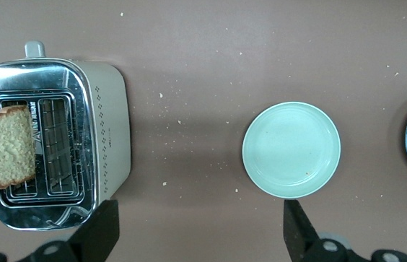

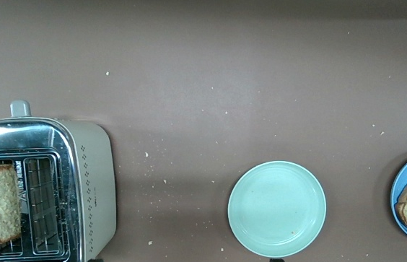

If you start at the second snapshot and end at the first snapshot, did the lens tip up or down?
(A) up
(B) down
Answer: B
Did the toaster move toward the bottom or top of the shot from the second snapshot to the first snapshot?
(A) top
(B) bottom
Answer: A
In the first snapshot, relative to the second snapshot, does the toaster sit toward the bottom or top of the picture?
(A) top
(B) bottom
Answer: A
